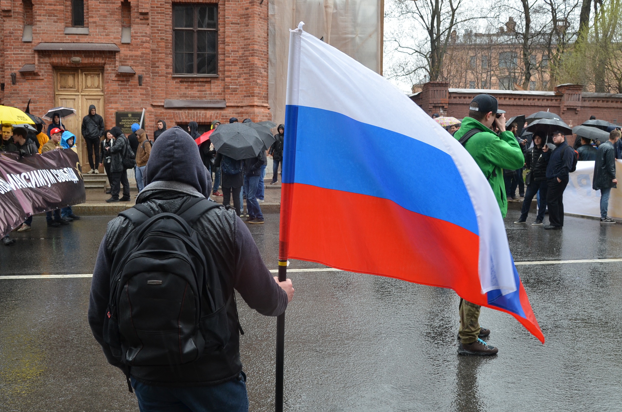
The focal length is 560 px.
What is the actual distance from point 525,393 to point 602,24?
24630 mm

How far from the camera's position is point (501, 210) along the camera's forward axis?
4824mm

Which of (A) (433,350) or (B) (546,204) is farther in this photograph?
(B) (546,204)

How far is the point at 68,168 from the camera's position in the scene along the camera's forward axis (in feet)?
35.7

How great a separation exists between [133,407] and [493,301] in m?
2.46

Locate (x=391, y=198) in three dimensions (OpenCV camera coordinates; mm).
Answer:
(392, -36, 2734)

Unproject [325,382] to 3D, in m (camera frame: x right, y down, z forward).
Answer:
(0.11, 1.29, 4.10)

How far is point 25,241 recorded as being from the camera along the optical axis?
9.52 metres

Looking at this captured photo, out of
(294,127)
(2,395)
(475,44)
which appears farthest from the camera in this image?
(475,44)

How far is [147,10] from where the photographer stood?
17.1 m

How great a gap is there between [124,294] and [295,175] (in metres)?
1.05

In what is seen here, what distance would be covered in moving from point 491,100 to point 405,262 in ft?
7.99

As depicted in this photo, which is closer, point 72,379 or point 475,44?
point 72,379

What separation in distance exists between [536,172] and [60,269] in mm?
9273

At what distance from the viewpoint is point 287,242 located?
8.77ft

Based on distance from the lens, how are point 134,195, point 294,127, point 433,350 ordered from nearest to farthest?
point 294,127, point 433,350, point 134,195

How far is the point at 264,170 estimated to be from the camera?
13539 millimetres

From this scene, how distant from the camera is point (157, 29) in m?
17.6

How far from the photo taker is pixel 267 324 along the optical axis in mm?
5273

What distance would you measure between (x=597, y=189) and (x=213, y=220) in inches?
471

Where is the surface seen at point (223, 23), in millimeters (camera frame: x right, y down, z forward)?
(-2793, -5856, 17953)

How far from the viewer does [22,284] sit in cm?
673

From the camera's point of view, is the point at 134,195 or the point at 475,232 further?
the point at 134,195
